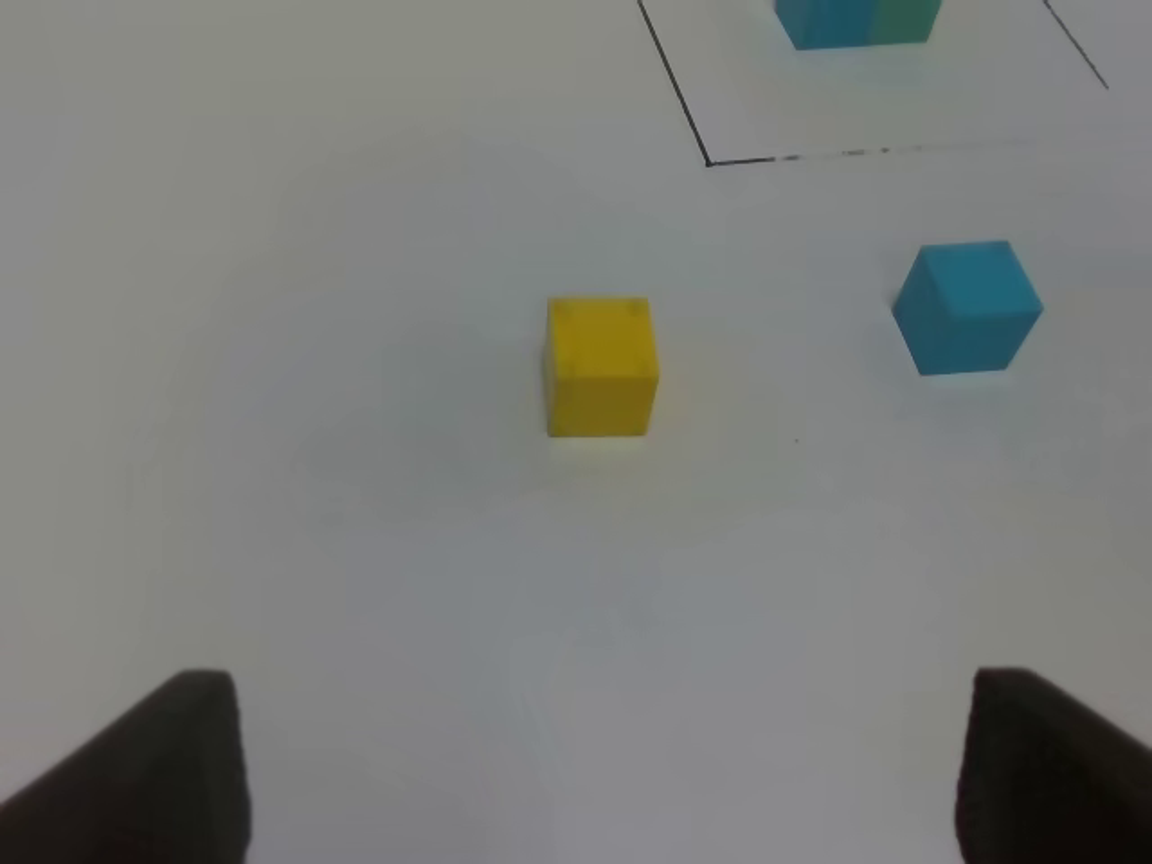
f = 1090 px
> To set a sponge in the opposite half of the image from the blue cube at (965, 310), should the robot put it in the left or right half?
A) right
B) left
B
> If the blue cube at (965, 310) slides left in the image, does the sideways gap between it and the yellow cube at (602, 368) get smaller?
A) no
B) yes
B
